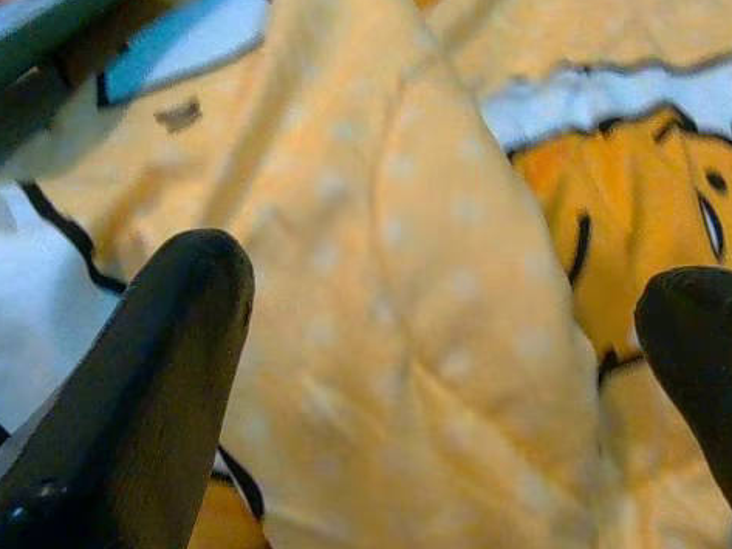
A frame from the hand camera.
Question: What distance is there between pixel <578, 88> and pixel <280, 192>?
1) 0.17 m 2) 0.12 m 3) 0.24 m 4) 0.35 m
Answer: 1

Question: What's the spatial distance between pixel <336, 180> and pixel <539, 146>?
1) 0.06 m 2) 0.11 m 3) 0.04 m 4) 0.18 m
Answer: 2

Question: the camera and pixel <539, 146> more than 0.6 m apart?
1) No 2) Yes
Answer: 1

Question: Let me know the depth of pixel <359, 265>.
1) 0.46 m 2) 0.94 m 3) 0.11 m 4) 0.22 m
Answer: 4

